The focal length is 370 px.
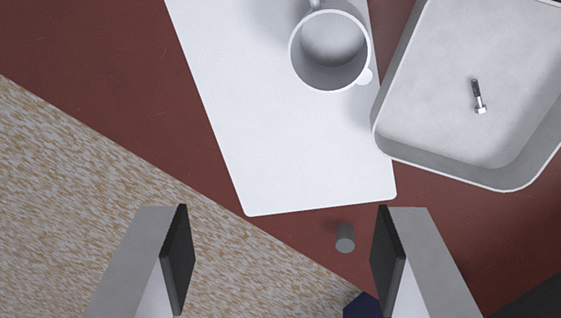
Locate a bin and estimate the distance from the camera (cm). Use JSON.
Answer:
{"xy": [444, 97], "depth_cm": 47.1}

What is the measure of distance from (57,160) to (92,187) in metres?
0.20

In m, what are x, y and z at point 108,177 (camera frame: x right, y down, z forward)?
(-0.829, 0.088, 1.771)

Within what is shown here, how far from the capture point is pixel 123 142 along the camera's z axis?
59.3 cm

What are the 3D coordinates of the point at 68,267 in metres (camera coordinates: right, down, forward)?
(-1.237, 0.631, 2.147)

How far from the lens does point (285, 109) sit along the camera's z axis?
1.700 ft

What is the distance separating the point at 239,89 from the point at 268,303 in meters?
1.73

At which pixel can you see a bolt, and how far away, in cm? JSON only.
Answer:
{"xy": [477, 97], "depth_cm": 45.4}

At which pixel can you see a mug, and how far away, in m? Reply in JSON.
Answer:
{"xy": [329, 47], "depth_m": 0.464}

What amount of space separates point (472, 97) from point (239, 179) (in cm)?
34.9

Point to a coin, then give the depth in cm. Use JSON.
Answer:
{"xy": [366, 77], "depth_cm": 47.6}

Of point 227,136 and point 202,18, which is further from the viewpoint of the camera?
point 227,136

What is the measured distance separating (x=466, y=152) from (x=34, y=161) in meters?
1.95

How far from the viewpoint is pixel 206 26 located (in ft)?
1.58

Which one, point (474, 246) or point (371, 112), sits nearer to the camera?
point (371, 112)

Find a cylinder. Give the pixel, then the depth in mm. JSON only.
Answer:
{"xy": [345, 237], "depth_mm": 560}

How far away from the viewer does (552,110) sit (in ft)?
1.48

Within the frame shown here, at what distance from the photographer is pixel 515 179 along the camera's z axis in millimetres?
469

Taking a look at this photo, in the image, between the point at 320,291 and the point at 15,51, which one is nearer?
the point at 15,51

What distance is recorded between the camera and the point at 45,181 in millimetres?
1852

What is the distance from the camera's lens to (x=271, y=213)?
610 mm

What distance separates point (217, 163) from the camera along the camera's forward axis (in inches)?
22.92
